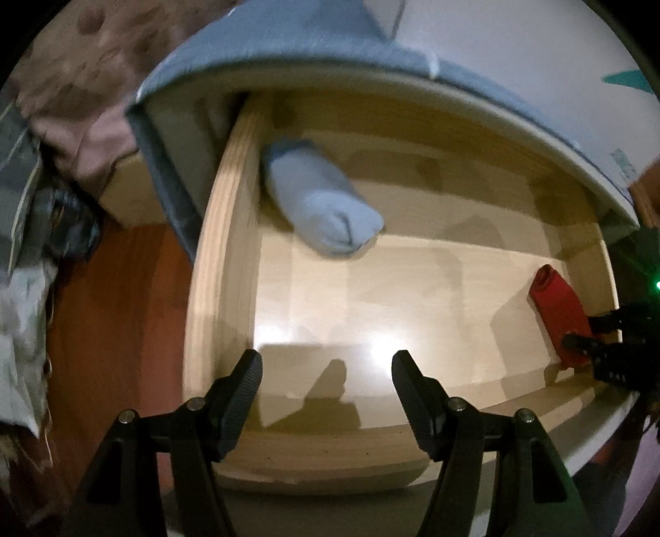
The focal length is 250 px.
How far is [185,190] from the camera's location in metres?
0.147

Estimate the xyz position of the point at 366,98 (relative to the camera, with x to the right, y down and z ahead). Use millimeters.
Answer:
(38, -176, 193)

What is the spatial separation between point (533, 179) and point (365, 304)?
1.104ft

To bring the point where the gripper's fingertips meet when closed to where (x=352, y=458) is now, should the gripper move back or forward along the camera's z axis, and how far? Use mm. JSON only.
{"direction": "back", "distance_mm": 25}

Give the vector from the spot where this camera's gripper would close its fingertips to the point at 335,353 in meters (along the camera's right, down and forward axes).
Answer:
(0.007, 0.015, 0.046)

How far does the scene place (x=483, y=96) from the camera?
0.257 ft

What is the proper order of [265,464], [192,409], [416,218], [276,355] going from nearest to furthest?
[192,409] < [265,464] < [276,355] < [416,218]

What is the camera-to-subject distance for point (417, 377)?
0.086m

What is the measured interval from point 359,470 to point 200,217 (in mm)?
202

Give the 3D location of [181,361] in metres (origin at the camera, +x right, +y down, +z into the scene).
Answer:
(-0.303, 0.161, 0.448)

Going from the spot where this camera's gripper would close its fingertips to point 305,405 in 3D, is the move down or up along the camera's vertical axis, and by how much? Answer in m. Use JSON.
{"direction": "down", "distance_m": 0.051}

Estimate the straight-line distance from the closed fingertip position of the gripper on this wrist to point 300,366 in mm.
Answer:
50

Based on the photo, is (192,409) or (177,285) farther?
(177,285)

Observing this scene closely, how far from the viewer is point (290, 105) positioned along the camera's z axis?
0.199m

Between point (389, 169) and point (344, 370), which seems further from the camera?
point (389, 169)

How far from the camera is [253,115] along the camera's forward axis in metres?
0.145

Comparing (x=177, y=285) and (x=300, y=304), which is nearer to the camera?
(x=300, y=304)

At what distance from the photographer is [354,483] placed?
0.286 ft

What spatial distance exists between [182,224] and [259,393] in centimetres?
14.5

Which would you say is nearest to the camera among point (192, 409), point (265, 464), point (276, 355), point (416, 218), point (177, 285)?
point (192, 409)

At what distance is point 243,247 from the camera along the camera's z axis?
5.94 inches

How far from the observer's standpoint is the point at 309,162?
0.546 feet

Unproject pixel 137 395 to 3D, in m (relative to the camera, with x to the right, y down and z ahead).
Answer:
(-0.425, 0.250, 0.412)

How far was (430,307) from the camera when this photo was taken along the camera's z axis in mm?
194

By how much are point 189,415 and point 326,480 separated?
0.066 m

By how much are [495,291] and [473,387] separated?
94 millimetres

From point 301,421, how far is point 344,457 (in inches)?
2.36
